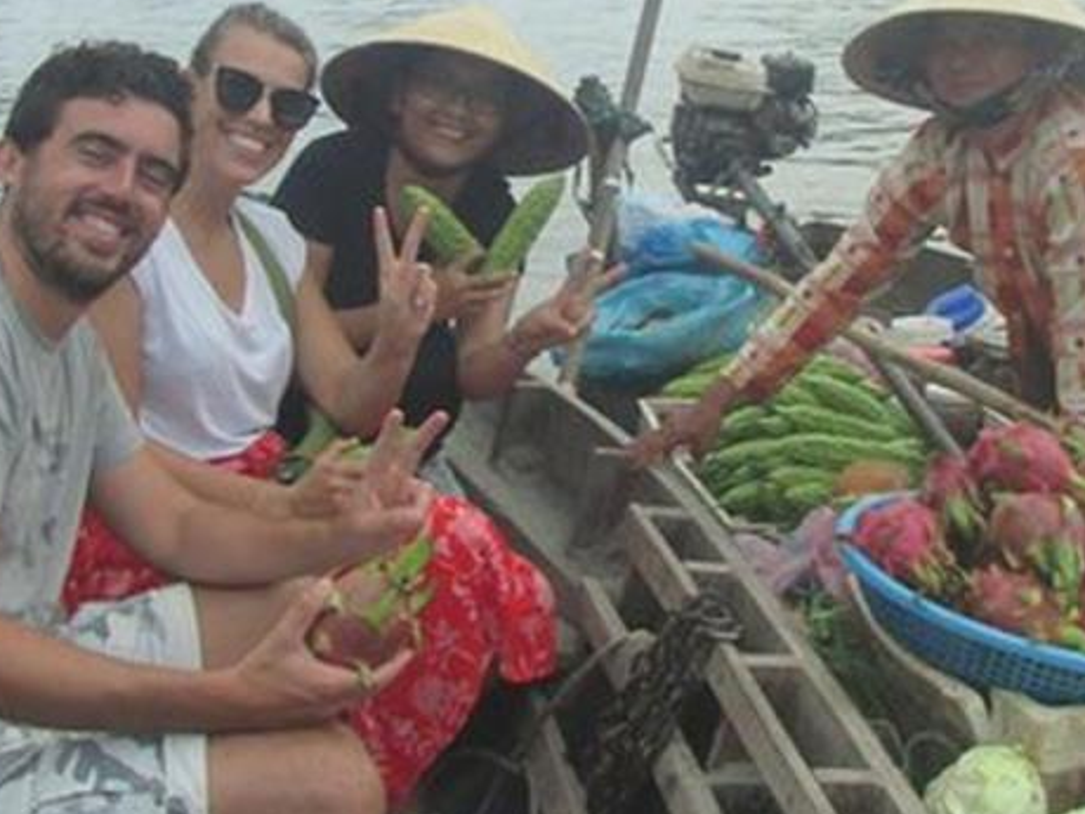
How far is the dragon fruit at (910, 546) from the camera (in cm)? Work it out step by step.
Edge pixels: (868, 503), (956, 587)
Physical size ≈ 19.3 cm
Size in the image = √((956 - 868)² + (587 - 503)²) = 122 px
Focal length ≈ 1890 px
Distance = focal length · physical size / size in the image = 1890 · 19.3 / 122 = 299.0 cm
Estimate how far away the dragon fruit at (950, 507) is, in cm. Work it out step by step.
Edge pixels: (935, 459), (977, 547)
Physical size ≈ 15.6 cm
Size in the image = √((977 - 935)² + (547 - 459)²) = 98 px
Distance = focal length · physical size / size in the image = 1890 · 15.6 / 98 = 300.9 cm
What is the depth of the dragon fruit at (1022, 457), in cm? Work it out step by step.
Edge pixels: (968, 456), (1072, 459)
Physical size ≈ 16.1 cm
Size in the image = √((1072 - 968)² + (459 - 456)²) = 104 px
Distance = focal length · physical size / size in the image = 1890 · 16.1 / 104 = 292.6 cm
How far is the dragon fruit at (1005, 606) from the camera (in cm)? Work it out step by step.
Edge pixels: (966, 585), (1061, 619)
Physical size ≈ 15.2 cm
Size in the image = √((1061 - 966)² + (619 - 585)²) = 101 px
Distance = focal length · physical size / size in the image = 1890 · 15.2 / 101 = 284.4 cm
